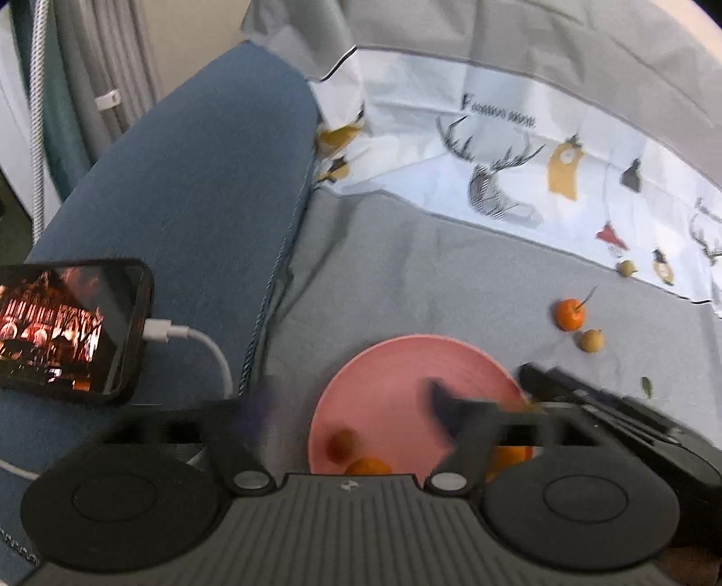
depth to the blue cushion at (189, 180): 22 cm
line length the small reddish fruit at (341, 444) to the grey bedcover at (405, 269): 20 cm
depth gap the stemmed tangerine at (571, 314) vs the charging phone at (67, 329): 22 cm
